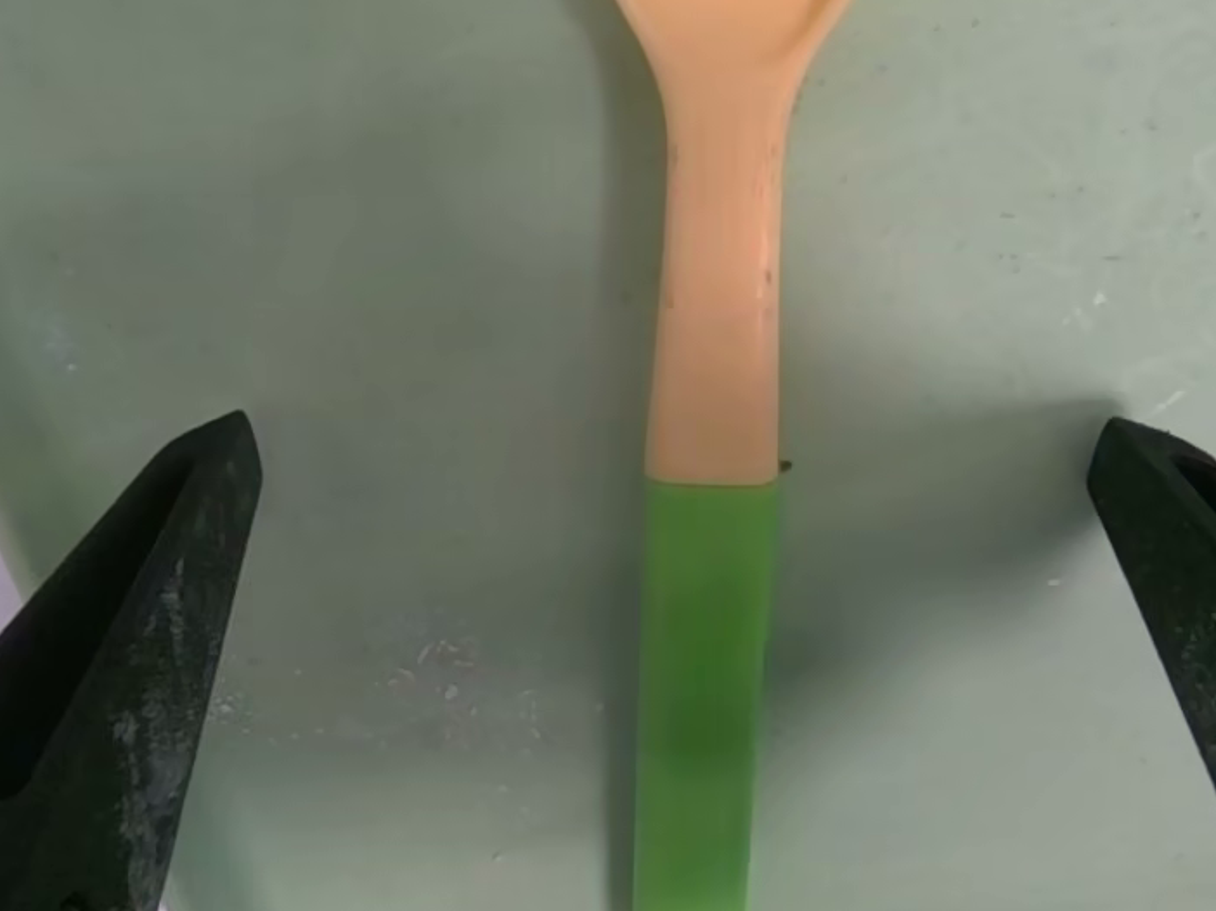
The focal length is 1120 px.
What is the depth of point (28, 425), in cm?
13.3
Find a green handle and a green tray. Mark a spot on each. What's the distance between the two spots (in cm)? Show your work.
Green handle: pixel (702, 697), depth ≈ 12.7 cm
Green tray: pixel (1209, 210), depth ≈ 11.7 cm
Gap in the image plane ≈ 7.5 cm
Depth gap = 12.7 − 11.7 = 1.0 cm
Total distance = √(gap in the image plane² + depth gap²) = √(7.5² + 1.0²) = 7.6 cm
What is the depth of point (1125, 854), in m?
0.14
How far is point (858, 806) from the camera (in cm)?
14.4
